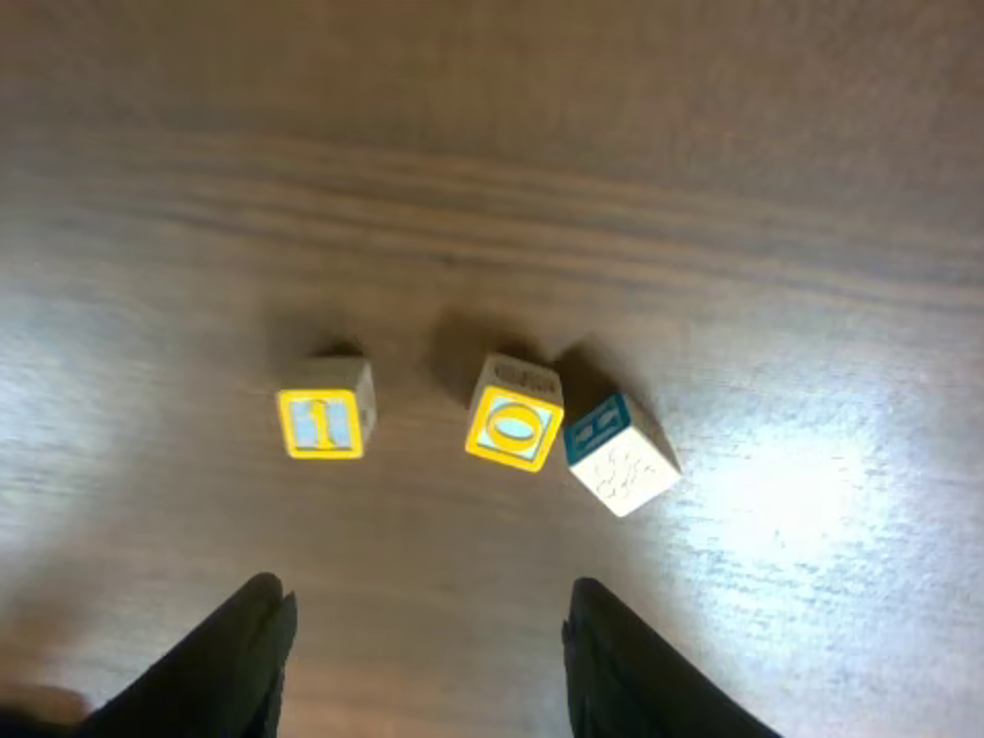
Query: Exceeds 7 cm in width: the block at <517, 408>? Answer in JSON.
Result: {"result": false}
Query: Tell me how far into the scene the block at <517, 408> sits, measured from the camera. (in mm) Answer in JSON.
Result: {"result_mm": 240}
